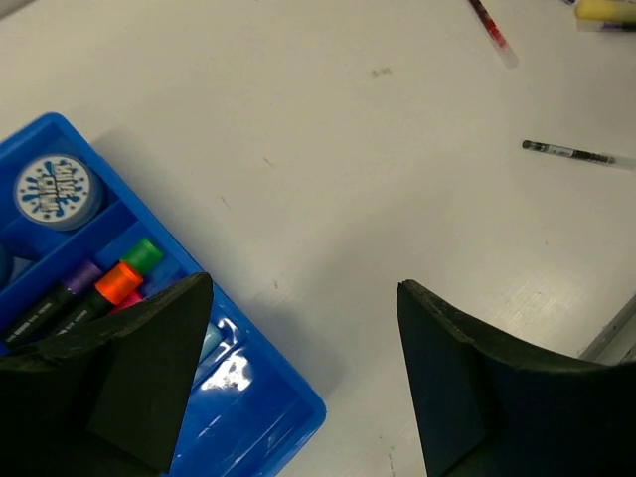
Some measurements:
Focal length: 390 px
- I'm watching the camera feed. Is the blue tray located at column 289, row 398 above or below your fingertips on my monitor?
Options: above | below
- below
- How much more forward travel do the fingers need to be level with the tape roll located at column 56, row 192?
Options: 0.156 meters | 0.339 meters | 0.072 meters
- 0.156 meters
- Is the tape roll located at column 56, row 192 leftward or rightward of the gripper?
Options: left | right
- left
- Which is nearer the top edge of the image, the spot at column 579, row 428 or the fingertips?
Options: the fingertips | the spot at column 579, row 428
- the fingertips
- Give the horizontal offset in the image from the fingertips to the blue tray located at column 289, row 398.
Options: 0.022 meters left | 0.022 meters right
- 0.022 meters left
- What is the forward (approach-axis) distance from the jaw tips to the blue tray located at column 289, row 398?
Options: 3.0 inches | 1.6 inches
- 1.6 inches
